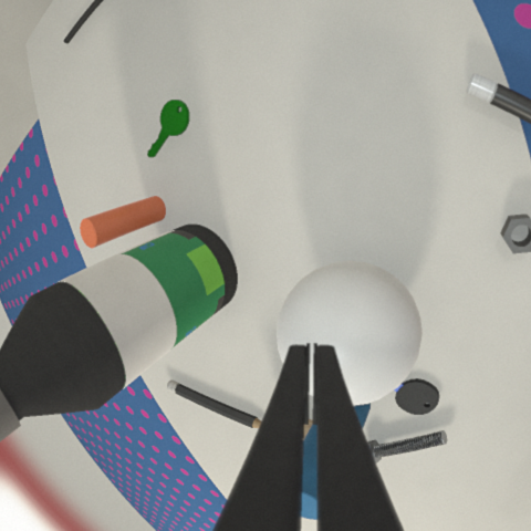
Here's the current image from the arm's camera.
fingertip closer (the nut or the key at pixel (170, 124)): nut
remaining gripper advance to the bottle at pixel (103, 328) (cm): 1.2
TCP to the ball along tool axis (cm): 1.6
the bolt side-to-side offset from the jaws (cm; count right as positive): 6.3
